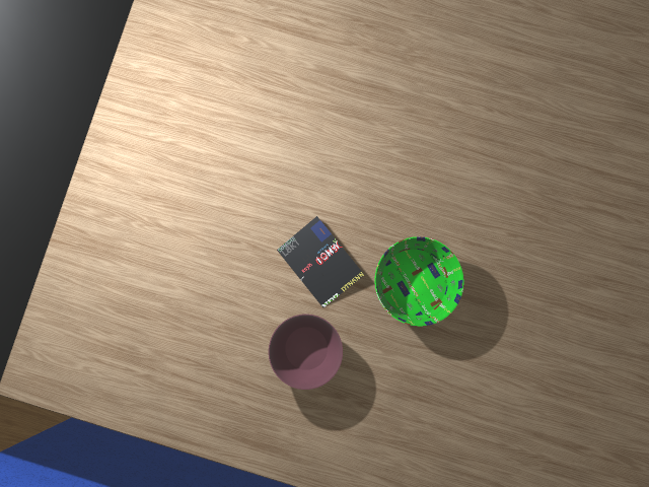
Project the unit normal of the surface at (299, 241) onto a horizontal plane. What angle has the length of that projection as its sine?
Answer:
13 degrees
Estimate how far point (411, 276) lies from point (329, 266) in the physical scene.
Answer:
14.4 cm
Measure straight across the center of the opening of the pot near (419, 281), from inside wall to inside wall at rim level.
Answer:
14.3 cm
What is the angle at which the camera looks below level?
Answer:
84 degrees
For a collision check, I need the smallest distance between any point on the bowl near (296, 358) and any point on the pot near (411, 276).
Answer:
8.5 cm
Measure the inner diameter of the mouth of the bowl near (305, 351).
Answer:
11.8 cm
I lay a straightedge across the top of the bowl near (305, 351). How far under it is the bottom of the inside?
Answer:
5.9 cm
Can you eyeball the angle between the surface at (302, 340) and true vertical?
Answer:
90 degrees
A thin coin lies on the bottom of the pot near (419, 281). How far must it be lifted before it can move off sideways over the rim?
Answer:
5.2 cm
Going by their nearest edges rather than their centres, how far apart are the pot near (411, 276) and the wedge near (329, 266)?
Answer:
2.4 cm
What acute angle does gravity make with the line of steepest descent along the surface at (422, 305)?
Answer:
90 degrees
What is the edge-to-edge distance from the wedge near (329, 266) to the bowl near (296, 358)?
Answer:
3.3 cm
